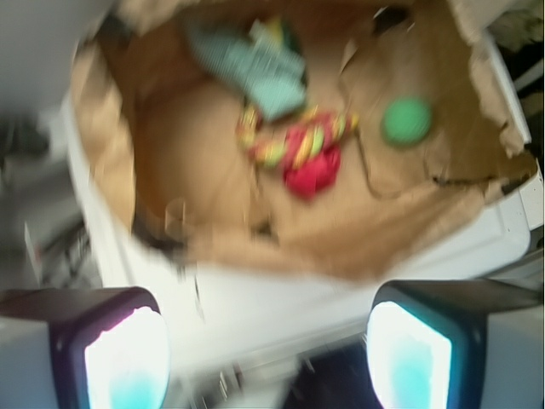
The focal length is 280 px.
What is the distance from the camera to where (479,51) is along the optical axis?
150 millimetres

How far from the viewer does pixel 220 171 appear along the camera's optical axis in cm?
27.5

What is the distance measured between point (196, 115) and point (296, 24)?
0.13 m

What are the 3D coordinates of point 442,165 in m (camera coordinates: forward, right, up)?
(0.242, 0.163, 0.038)

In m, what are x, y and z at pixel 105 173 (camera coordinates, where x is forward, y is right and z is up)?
(0.154, -0.086, 0.020)

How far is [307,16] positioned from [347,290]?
25.6 centimetres

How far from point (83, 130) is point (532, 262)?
39.3 centimetres

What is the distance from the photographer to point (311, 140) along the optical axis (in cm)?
21.4

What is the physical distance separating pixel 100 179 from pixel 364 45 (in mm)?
269

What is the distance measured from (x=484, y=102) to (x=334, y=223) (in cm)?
15.2

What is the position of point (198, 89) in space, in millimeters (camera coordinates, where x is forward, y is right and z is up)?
(284, -61, 121)

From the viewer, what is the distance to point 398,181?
10.24 inches

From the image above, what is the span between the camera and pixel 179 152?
280 mm

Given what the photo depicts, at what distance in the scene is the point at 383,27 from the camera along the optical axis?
10.37 inches

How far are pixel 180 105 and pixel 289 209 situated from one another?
152 millimetres

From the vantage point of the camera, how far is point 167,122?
28.3 cm

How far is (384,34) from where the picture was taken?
0.27 metres

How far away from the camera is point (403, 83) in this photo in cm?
26.6
